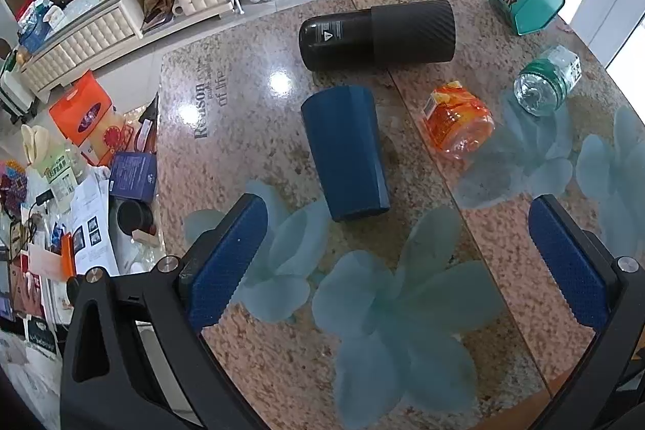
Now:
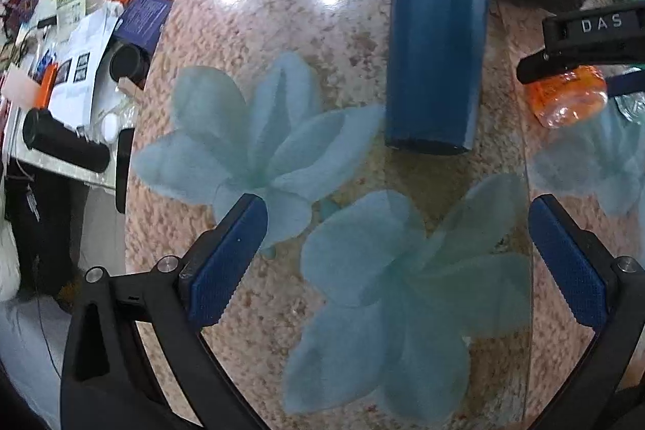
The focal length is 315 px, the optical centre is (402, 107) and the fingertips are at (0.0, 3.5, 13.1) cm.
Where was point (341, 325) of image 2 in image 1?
[358, 354]
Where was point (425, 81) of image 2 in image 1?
[338, 175]
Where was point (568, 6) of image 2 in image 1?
[444, 54]
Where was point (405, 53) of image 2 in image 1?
[321, 160]
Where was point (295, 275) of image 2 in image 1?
[314, 329]
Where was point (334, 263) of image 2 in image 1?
[335, 311]
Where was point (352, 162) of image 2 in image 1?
[322, 241]
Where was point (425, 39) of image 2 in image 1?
[330, 145]
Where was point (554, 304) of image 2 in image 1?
[523, 288]
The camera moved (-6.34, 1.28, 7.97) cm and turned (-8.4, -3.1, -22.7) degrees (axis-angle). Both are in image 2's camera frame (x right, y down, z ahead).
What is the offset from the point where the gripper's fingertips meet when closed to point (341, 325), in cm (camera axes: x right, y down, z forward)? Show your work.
Match in image 1: (358, 354)
Lens distortion: too large to triangulate
Depth: about 17.2 cm
Right of the camera: about -4.1 cm
Down from the camera: about 14.8 cm
Offset = (right, down, depth) - fingertips = (-4.1, 14.8, 17.2) - (0.0, 3.5, 13.1) = (-4.1, 11.3, 4.1) cm
If I closed now, would that point be between the fingertips? no
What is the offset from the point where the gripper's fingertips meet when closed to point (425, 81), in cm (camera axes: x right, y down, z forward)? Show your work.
Match in image 1: (338, 175)
Lens distortion: small
Without the rotation = (338, 175) rotated by (8.4, 3.1, 22.7) degrees = (344, 103)
Shift in x = 344 - 425 = -81 px
Pixels from centre = 344 - 402 = -58 px
Depth = (focal length * move right - pixels from centre * move ahead) / shift = (315 * (-6.34) - (-58) * 7.97) / (-81) = (-1997.1 - (-462.26)) / (-81) = -1534.84 / (-81) = 18.9 cm
Right of the camera = (x - centre x) * depth / focal length = (425 - 402) * 18.9 / 315 = 1.4 cm
Down from the camera = (y - centre y) * depth / focal length = (81 - 107) * 18.9 / 315 = -1.6 cm
Offset = (right, down, depth) - fingertips = (1.4, -1.6, 18.9) - (0.0, 3.5, 13.1) = (1.4, -5.1, 5.8) cm
If I closed now, would that point be between the fingertips? no
